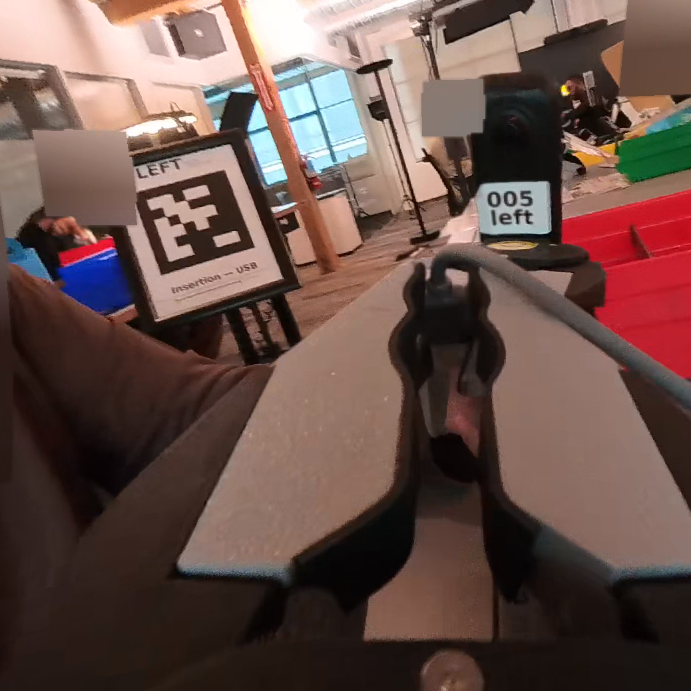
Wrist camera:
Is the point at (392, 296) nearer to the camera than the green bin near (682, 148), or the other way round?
The point at (392, 296)
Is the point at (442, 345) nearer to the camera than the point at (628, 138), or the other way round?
The point at (442, 345)
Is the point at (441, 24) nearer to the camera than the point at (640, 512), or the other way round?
The point at (640, 512)
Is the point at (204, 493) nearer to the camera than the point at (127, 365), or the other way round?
The point at (204, 493)
